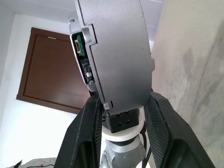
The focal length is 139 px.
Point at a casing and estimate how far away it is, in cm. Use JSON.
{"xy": [119, 52], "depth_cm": 7.1}
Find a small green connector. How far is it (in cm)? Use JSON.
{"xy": [78, 43], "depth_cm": 9.0}
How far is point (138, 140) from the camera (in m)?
0.192
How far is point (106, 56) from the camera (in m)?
0.071
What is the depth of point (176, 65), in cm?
33.0
